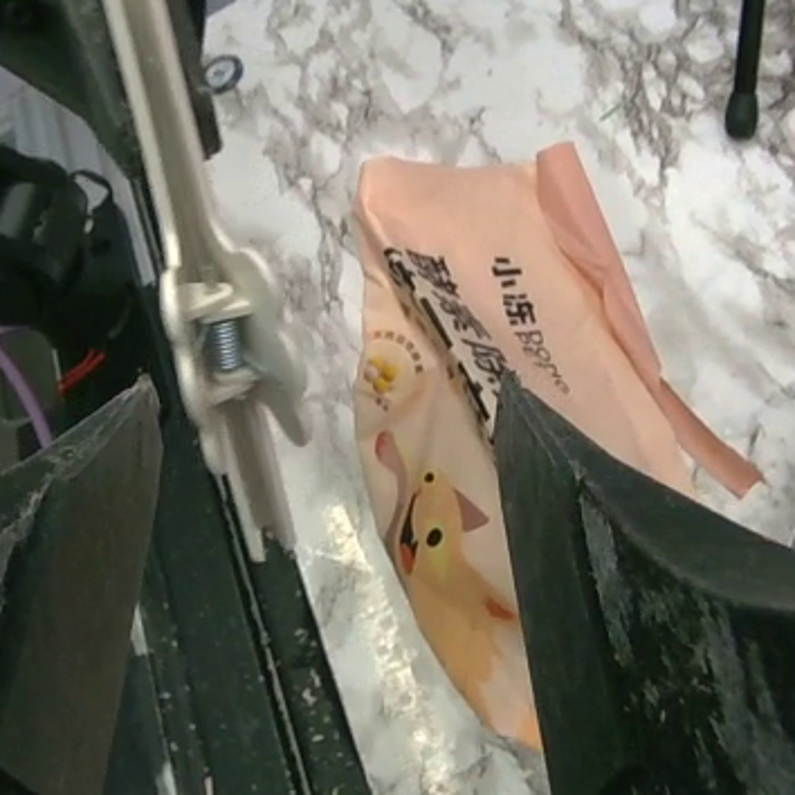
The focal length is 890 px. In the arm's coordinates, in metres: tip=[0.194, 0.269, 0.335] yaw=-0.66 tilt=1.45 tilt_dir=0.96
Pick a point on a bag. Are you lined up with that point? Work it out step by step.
Bag: at (495, 270)
Going straight down, the gripper lands at: (574, 688)
Gap right in the picture ≈ 0.003 m
Gap up in the picture ≈ 0.148 m
Picture right, in the arm's axes = (cos(yaw), sin(yaw)) = (cos(-0.66), sin(-0.66)) = (0.790, -0.613)
Picture up, in the arm's axes = (-sin(yaw), cos(yaw)) = (0.613, 0.790)
Move = gap right × picture right + gap up × picture up = 0.003 × (0.790, -0.613) + 0.148 × (0.613, 0.790) = (0.093, 0.115) m
Target = tip + move = (0.194, 0.269) + (0.093, 0.115) = (0.287, 0.384) m
Length of the move = √(0.093² + 0.115²) = 0.148 m
Lined up (within 0.02 m)? 0.148 ≥ 0.02, so no
